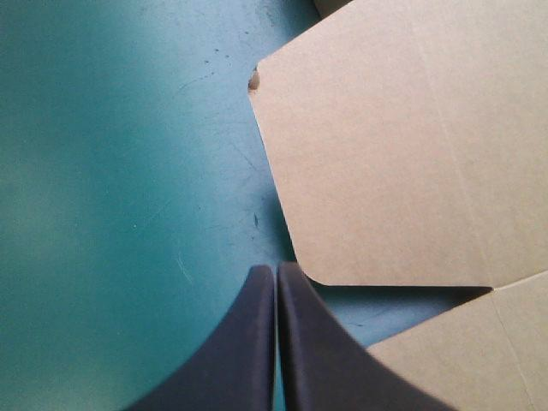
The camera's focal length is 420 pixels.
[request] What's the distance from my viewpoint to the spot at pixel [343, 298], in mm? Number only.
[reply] 222
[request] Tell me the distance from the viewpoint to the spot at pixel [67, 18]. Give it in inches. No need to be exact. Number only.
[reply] 11
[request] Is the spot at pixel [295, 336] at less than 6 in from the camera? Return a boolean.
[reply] True
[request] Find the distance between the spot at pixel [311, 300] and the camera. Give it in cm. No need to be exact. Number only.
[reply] 9
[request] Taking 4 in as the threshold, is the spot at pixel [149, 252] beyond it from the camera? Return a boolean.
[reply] True
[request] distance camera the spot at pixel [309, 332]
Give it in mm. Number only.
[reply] 81
